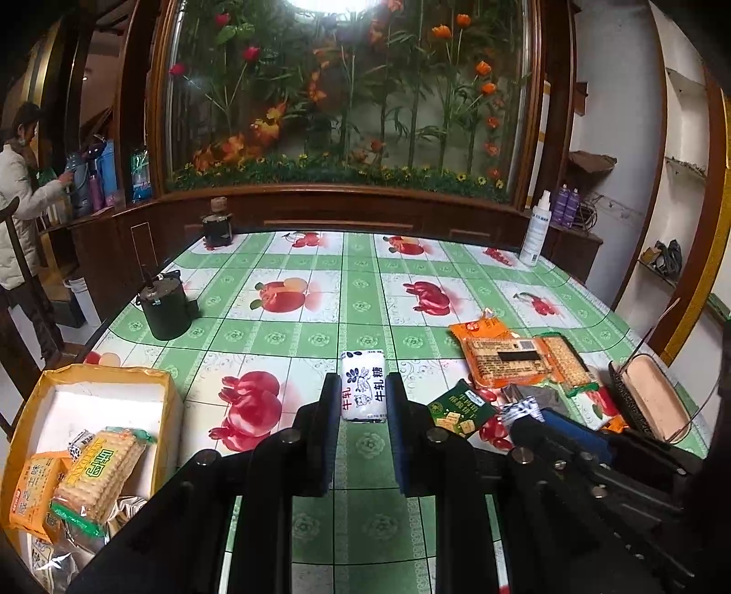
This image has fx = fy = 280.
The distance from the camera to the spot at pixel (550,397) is 21.7 cm.
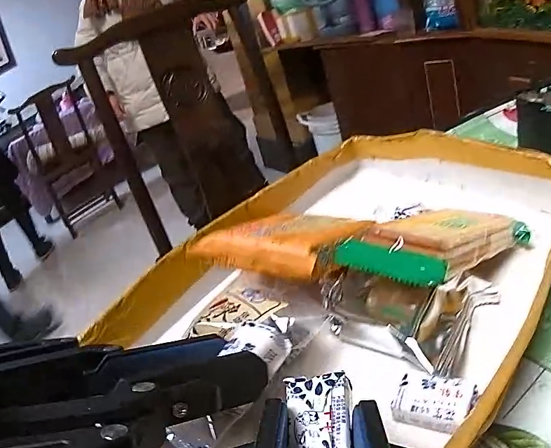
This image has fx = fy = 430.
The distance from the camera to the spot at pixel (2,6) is 357.5 cm.
